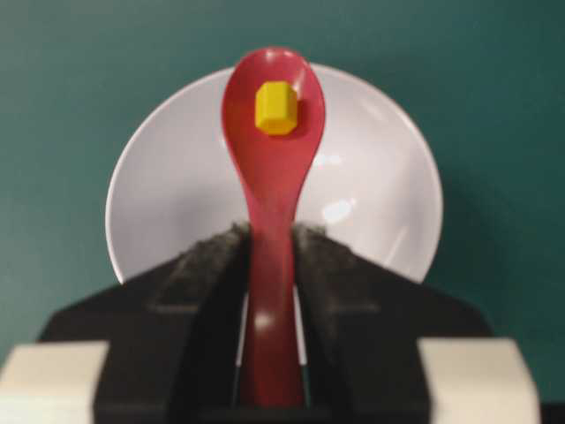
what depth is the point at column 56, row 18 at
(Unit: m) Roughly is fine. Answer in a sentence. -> The z-distance from the camera to the point at column 56, row 18 is 0.40 m.
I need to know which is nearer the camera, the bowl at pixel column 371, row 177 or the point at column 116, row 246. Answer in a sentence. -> Of the bowl at pixel column 371, row 177 and the point at column 116, row 246, the lower depth value goes to the point at column 116, row 246.
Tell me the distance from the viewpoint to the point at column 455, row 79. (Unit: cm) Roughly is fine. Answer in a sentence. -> The point at column 455, row 79 lies at roughly 36 cm from the camera.
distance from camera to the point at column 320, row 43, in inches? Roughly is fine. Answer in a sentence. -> The point at column 320, row 43 is at a depth of 15 in.
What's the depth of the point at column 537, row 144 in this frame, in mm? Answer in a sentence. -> The distance from the camera to the point at column 537, row 144 is 339 mm.
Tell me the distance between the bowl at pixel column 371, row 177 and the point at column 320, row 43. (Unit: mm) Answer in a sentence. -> The 3D distance between the bowl at pixel column 371, row 177 and the point at column 320, row 43 comes to 126 mm.
